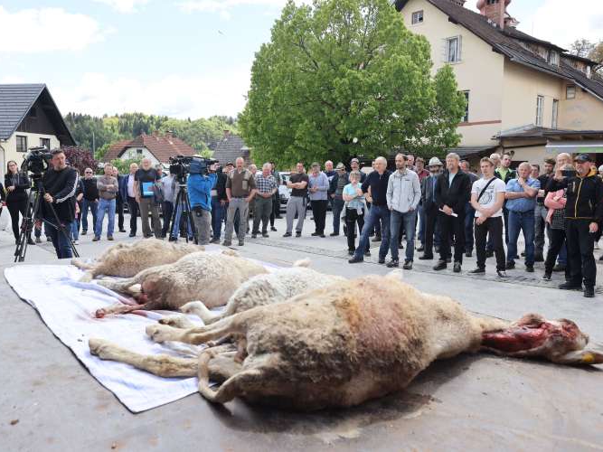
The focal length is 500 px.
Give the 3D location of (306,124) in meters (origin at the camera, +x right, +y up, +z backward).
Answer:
(0.21, 4.78, -23.49)

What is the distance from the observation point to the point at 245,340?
2.74 meters

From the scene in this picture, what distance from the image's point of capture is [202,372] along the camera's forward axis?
8.77 ft

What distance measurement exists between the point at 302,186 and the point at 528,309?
792 centimetres

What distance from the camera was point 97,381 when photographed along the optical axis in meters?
2.72

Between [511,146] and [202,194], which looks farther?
[511,146]

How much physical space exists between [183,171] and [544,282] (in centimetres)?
655

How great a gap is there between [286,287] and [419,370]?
1.15 meters

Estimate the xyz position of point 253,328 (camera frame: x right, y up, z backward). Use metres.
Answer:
(-0.24, -0.52, -2.54)

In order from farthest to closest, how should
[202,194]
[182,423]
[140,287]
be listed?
[202,194] > [140,287] > [182,423]

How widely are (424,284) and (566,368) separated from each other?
4.05 meters

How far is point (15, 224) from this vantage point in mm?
11244

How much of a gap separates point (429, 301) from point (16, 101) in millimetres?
33234

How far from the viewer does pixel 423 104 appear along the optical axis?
23.9m

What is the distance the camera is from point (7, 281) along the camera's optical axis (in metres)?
5.04

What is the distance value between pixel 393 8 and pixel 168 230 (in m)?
18.4

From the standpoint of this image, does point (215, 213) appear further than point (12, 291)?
Yes

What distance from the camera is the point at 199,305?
12.5 feet

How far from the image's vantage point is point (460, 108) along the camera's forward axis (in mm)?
25488

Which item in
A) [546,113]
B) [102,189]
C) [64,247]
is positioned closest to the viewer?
[64,247]

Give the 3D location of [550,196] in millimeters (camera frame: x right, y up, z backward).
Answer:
(4031, 477, -8180)

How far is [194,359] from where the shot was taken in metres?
2.89
